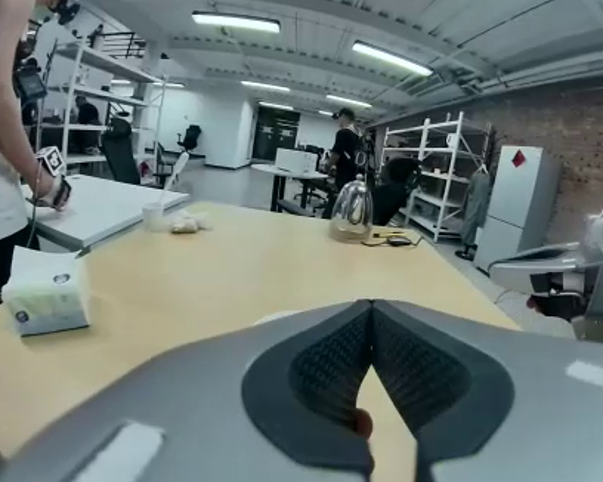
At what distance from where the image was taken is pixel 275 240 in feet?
2.383

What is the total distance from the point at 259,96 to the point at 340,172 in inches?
148.95

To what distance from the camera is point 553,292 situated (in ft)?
0.412

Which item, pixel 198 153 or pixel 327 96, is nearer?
pixel 327 96

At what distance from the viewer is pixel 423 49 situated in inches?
73.65

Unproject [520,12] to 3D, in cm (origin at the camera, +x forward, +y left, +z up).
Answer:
(68.8, -191.7, 210.3)

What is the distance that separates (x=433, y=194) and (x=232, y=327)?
3.961 metres

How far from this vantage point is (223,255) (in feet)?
1.967

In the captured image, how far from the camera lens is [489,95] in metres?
2.091

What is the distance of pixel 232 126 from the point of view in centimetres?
512.6

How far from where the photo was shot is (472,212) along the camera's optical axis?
2230 mm

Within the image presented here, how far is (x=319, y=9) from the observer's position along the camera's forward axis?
1674 millimetres

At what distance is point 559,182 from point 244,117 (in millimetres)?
6014

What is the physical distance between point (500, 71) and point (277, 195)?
144.26 inches

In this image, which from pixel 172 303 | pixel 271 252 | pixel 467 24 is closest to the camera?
pixel 172 303

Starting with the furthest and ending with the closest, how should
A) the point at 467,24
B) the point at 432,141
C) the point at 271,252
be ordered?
the point at 432,141 > the point at 467,24 > the point at 271,252

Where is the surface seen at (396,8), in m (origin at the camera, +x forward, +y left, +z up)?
(1.444, -0.868, 2.522)

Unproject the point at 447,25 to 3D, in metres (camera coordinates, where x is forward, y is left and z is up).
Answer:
(1.412, -1.518, 2.444)

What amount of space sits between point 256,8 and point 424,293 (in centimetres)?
347.7

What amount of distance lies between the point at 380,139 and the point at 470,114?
7.123 ft

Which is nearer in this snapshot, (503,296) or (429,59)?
(503,296)

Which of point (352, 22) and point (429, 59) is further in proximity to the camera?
point (429, 59)

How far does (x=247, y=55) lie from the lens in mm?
3320
